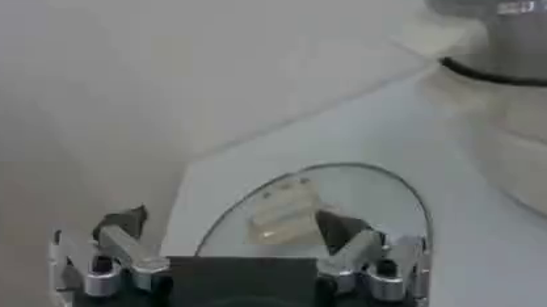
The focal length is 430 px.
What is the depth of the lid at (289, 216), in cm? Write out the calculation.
Physical size: about 27.5 cm
Edges: (209, 230), (417, 194)
Apparent size = sqrt((417 - 209)^2 + (230 - 194)^2) = 211 px
Depth = focal length * physical size / apparent size = 430 * 27.5 / 211 = 56.0 cm
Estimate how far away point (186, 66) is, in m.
0.757
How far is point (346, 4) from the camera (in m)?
0.677
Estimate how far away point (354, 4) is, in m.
0.675
